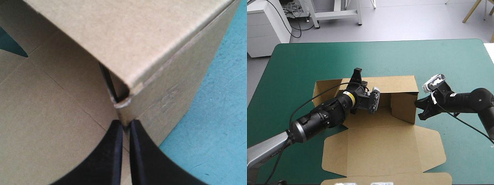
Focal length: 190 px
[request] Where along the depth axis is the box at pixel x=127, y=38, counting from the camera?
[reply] around 8.6 cm
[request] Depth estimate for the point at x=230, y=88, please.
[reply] around 26.8 cm
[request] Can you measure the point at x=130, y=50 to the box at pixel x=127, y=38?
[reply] around 0.7 cm
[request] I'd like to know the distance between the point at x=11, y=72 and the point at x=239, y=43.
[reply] around 38.0 cm
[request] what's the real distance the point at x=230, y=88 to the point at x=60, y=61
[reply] around 27.0 cm
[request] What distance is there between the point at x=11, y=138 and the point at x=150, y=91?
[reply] around 27.7 cm
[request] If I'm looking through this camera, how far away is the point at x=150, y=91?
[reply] around 10.0 cm
